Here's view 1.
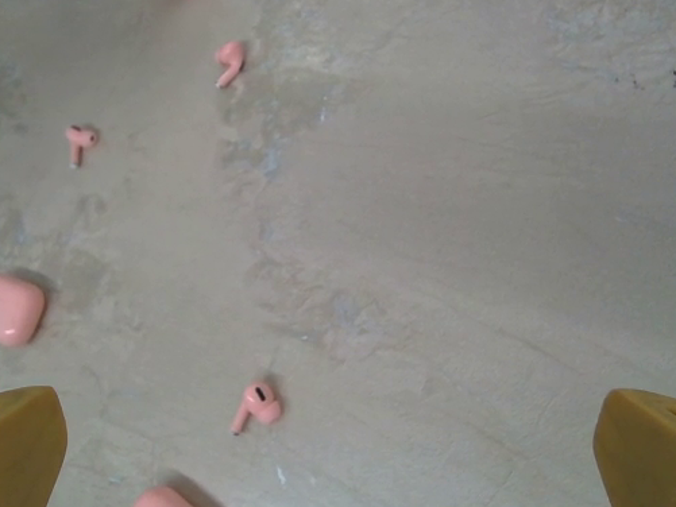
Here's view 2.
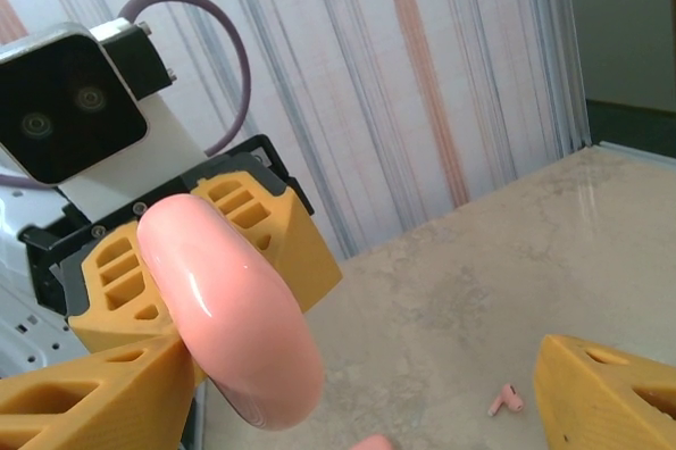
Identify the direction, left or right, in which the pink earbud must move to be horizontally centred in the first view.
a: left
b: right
b
